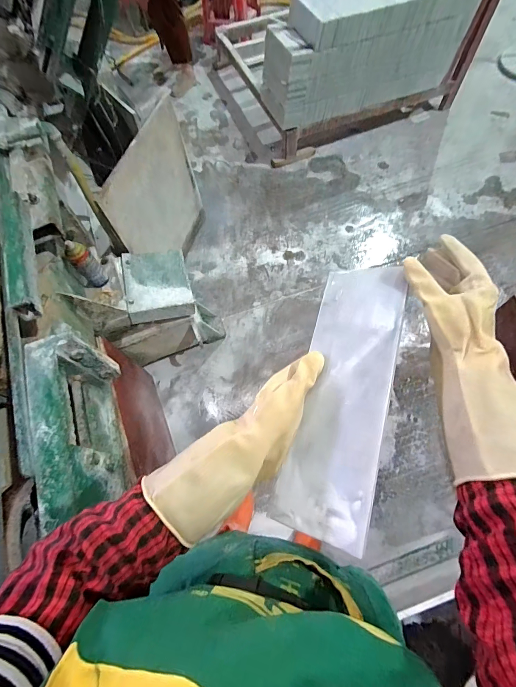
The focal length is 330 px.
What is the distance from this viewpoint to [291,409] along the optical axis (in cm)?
34.8

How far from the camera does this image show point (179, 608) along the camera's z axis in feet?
0.73

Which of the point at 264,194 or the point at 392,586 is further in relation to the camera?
the point at 264,194

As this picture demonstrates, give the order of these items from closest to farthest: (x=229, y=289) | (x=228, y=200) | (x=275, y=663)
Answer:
(x=275, y=663)
(x=229, y=289)
(x=228, y=200)

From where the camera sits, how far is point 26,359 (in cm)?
65.5

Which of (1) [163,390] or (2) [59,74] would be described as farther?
(1) [163,390]

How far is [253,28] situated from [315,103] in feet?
3.37

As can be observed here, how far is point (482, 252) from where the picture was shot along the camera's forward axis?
4.824ft

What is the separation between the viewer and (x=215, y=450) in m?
0.32

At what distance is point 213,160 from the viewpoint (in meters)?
1.77

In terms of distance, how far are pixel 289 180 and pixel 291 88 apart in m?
0.38

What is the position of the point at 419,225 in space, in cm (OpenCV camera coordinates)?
(75.6, -55.3, 154.0)

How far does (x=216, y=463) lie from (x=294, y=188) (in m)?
1.64

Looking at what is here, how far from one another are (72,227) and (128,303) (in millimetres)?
284

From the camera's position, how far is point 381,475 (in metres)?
1.15

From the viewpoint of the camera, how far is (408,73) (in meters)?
1.53

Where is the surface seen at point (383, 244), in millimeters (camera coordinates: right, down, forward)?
(592, -468, 1554)

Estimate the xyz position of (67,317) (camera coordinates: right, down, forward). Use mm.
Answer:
(-518, -72, 894)

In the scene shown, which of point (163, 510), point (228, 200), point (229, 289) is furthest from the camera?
point (228, 200)

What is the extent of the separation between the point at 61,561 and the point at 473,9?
2.18 meters

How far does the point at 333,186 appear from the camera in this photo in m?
1.66

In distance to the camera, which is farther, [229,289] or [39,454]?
[229,289]

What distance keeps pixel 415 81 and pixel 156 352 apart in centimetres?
176.1
